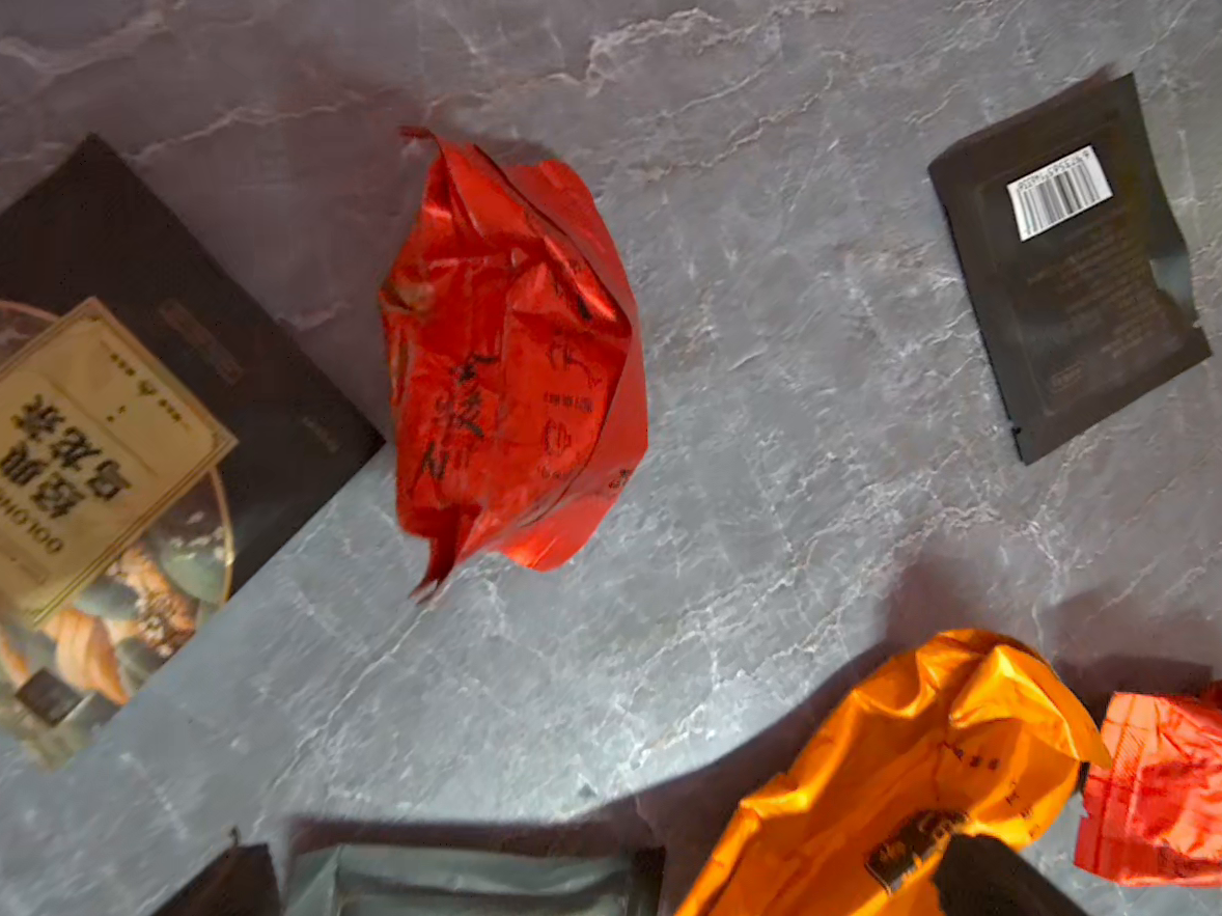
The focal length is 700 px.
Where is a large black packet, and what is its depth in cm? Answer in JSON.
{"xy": [1065, 231], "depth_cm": 21.4}
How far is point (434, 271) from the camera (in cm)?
13.1
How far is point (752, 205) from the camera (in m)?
0.186
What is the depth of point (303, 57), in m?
0.153
